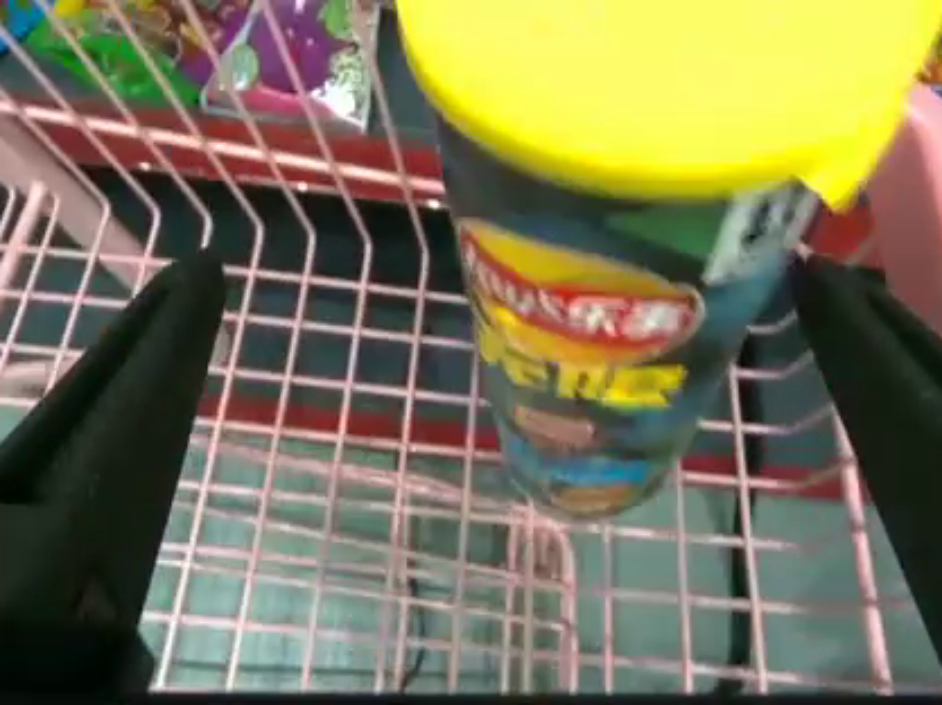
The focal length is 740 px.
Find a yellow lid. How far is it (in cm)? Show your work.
Location: (669, 41)
Edge pixels: (407, 48), (929, 48)
Apparent span = 929 - 407 = 522 px
Real span ≈ 6.7 cm
Distance = focal length * real span / apparent span = 740 * 6.7 / 522 = 9.5 cm
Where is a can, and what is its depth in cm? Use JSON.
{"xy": [653, 138], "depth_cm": 9.0}
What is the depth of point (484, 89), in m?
0.09
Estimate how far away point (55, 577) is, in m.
0.07
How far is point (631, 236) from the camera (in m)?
0.10
